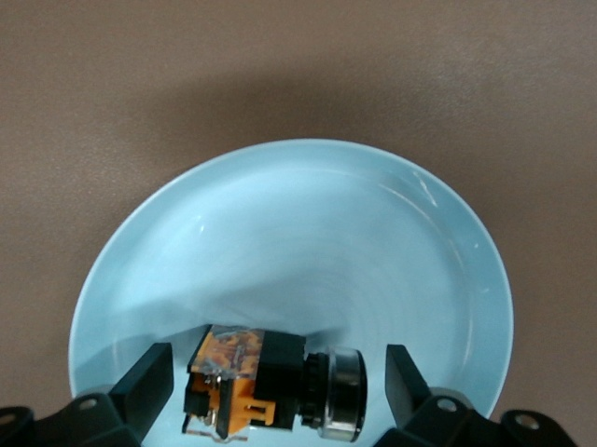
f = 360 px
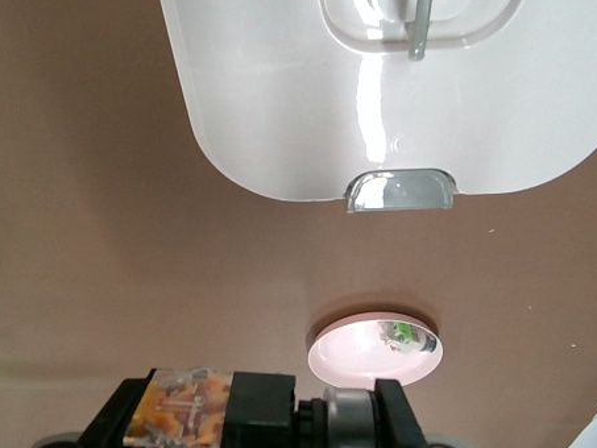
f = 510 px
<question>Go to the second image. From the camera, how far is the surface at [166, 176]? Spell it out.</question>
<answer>Nineteen inches.</answer>
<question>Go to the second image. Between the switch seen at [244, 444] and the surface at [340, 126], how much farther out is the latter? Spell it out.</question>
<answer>Six inches.</answer>
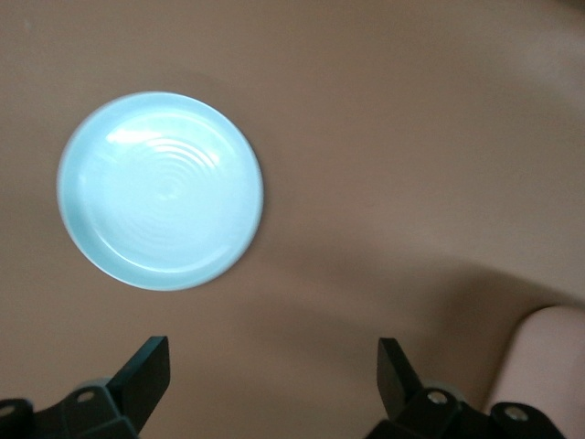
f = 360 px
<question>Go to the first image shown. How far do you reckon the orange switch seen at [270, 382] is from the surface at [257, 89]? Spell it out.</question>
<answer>Four inches.</answer>
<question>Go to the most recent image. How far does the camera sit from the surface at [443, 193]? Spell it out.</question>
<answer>Fifteen inches.</answer>
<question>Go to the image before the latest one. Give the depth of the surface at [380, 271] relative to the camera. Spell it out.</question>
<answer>Twenty-three inches.</answer>
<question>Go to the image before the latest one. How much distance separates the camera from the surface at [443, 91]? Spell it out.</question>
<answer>Ten inches.</answer>
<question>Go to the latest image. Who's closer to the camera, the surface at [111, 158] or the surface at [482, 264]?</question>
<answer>The surface at [111, 158].</answer>
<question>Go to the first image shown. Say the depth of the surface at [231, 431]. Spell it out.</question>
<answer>Five inches.</answer>
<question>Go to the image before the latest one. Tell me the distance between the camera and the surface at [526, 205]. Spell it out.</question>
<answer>Twenty inches.</answer>
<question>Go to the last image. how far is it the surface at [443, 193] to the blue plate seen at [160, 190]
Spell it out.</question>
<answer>Twelve inches.</answer>
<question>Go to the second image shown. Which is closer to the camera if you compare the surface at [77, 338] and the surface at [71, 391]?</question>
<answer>The surface at [77, 338].</answer>
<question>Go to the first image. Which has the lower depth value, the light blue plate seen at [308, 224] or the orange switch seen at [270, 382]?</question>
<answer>The orange switch.</answer>
